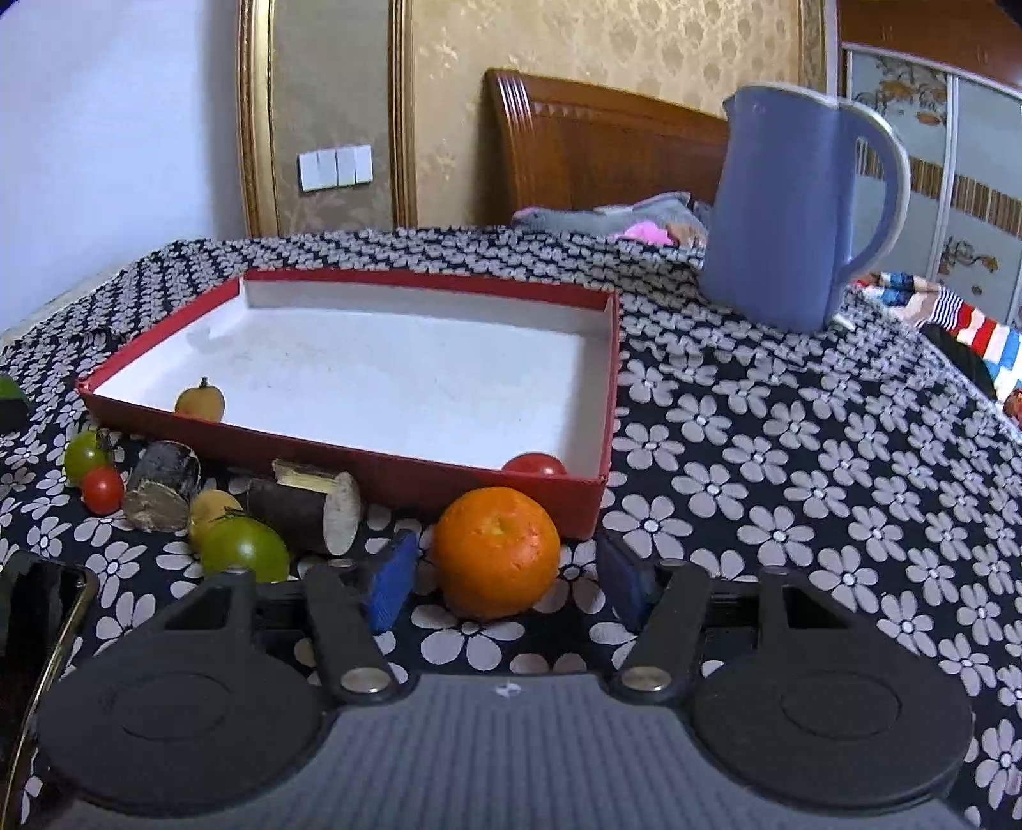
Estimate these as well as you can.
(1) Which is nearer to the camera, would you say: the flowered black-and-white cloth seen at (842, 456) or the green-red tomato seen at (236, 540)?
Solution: green-red tomato
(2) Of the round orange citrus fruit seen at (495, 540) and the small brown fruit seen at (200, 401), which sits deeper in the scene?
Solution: small brown fruit
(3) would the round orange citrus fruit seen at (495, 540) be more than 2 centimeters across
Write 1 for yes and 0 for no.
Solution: 1
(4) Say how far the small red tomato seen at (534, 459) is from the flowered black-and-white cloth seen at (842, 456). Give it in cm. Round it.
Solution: 18
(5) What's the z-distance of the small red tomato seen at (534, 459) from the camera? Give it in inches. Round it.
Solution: 7
